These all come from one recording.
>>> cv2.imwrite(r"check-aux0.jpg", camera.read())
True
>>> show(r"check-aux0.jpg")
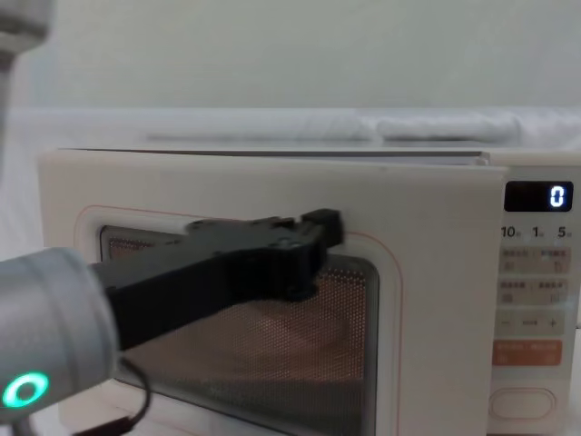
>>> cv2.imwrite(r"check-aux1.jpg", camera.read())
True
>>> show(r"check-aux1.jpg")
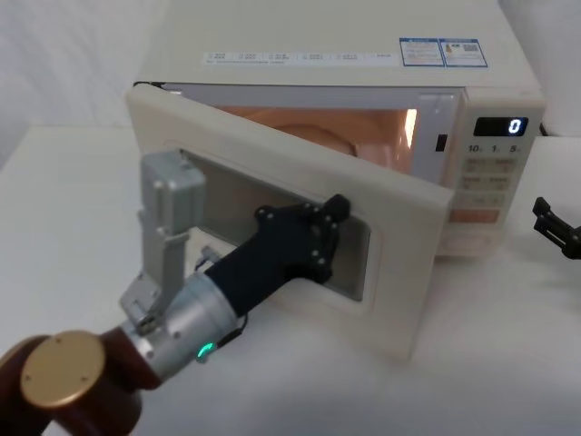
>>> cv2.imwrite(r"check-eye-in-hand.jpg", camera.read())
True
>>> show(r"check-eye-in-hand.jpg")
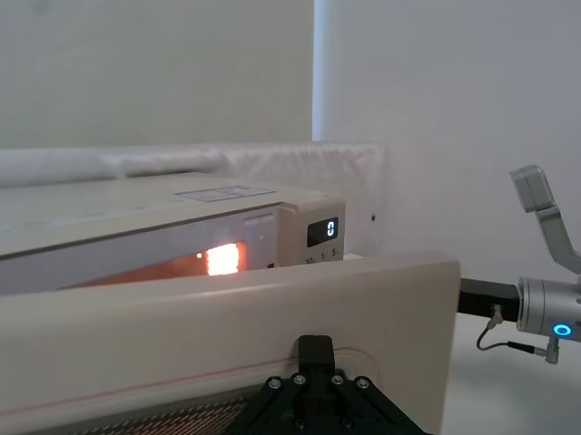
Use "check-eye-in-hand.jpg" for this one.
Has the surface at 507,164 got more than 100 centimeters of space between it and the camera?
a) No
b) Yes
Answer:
a
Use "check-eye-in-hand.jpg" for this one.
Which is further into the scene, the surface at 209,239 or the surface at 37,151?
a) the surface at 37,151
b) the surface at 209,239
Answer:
a
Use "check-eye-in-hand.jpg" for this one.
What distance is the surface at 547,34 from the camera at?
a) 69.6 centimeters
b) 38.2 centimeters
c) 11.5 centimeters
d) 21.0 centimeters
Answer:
a
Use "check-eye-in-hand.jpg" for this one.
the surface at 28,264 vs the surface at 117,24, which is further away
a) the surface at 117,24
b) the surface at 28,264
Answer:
a
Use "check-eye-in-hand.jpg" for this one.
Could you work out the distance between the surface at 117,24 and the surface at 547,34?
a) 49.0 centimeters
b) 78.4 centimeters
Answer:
b
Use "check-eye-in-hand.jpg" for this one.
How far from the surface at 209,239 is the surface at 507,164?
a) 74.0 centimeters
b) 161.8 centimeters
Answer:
a
